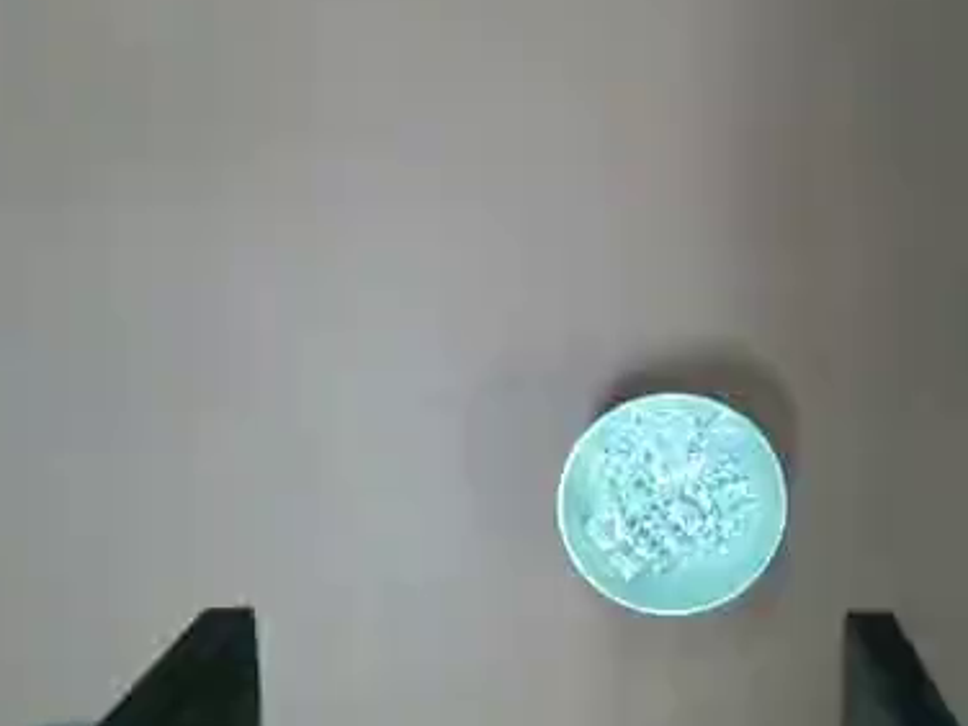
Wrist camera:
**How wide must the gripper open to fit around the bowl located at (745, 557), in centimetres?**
13.8 centimetres

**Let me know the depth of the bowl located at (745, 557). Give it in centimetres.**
61.2 centimetres

